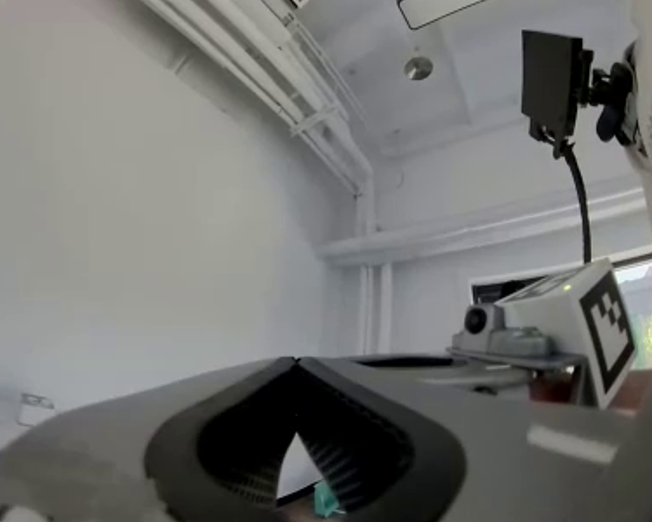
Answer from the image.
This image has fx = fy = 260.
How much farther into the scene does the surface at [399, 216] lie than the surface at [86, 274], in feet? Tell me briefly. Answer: The surface at [399, 216] is 4.9 feet farther back.
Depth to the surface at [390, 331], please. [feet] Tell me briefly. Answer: About 7.2 feet.
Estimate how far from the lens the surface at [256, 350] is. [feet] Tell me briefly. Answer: It's 5.6 feet away.
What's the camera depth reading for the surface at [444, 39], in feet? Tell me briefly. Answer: Roughly 5.2 feet.
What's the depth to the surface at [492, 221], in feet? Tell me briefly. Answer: It's roughly 5.3 feet from the lens.
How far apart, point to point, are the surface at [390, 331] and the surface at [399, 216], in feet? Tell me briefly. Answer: Around 3.3 feet.
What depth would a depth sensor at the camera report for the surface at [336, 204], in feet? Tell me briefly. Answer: The camera is 9.0 feet from the surface at [336, 204].
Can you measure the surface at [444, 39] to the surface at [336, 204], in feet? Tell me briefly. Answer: 6.0 feet
